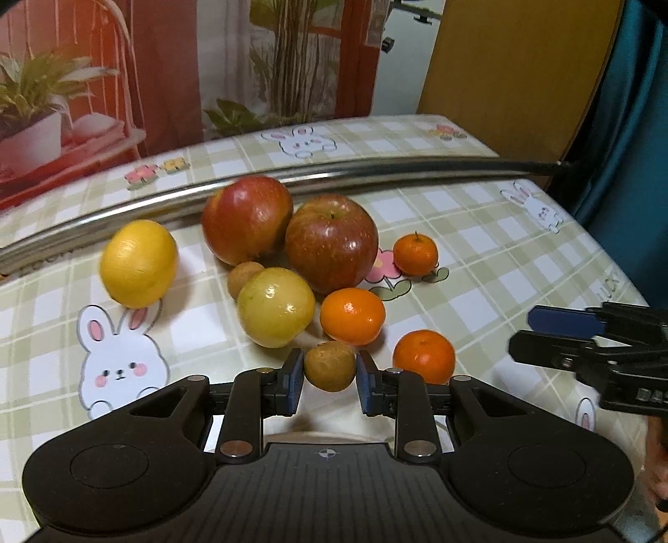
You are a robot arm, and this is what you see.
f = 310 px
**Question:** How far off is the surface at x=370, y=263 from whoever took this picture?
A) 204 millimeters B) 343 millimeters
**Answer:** A

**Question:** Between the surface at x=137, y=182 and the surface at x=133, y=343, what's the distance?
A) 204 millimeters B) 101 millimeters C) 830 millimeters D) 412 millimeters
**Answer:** A

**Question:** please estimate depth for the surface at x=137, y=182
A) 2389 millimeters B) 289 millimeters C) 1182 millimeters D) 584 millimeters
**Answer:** B

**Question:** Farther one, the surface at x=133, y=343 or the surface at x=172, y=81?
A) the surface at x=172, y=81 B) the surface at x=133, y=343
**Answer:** A

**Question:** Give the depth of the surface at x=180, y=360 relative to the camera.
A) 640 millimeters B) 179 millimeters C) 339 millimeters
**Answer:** B

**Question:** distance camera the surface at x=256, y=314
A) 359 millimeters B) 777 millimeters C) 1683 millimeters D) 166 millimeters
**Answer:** D

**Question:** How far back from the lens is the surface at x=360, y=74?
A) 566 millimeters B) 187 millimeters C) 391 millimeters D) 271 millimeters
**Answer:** A

